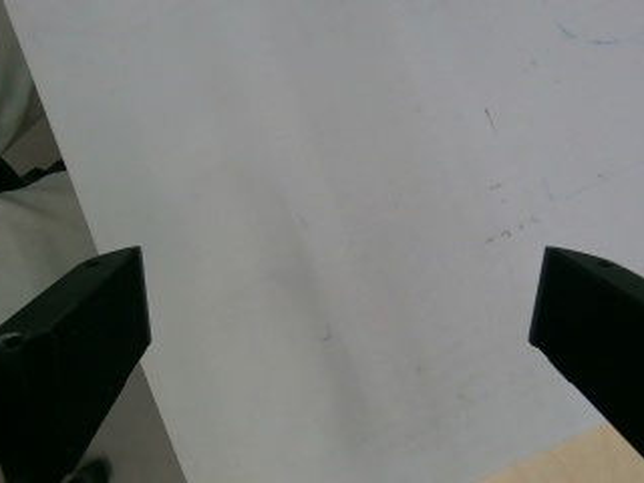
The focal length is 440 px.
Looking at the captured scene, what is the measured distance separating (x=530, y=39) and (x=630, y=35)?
0.203 feet

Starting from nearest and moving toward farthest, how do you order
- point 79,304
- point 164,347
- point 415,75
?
point 79,304 < point 164,347 < point 415,75

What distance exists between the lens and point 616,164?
0.265 m

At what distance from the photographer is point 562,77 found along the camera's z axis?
0.268 meters

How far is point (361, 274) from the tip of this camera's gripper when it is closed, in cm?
13.7

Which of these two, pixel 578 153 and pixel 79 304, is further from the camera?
pixel 578 153

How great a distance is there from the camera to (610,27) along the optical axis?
0.895 ft

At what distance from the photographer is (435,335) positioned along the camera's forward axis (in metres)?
0.248

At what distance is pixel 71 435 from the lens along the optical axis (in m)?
0.067

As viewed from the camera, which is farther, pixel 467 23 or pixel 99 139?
pixel 467 23

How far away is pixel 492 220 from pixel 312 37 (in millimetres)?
150

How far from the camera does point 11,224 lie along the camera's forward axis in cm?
36.7

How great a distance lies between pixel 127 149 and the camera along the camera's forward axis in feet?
0.806

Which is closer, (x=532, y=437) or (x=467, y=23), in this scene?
(x=532, y=437)

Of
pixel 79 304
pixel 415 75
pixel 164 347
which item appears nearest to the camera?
pixel 79 304

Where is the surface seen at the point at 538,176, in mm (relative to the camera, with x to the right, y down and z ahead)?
(126, -38, 261)

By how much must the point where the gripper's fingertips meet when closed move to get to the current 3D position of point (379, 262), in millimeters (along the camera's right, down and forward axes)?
(29, 5, 137)

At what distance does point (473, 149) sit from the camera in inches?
10.21

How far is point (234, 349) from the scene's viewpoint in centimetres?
24.0

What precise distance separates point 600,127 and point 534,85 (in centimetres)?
4.6

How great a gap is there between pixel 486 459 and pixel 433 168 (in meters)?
0.165

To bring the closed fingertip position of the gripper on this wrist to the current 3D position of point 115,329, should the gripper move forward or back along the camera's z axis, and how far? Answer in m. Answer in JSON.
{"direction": "back", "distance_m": 0.033}

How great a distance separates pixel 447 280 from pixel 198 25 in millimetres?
209

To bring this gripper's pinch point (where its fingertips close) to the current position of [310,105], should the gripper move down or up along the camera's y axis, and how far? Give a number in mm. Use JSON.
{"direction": "up", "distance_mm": 86}

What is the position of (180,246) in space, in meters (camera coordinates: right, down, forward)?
(-0.080, 0.003, 0.243)

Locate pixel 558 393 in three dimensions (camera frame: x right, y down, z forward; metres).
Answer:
(0.131, 0.085, 0.250)

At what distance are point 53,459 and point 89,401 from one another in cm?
1.1
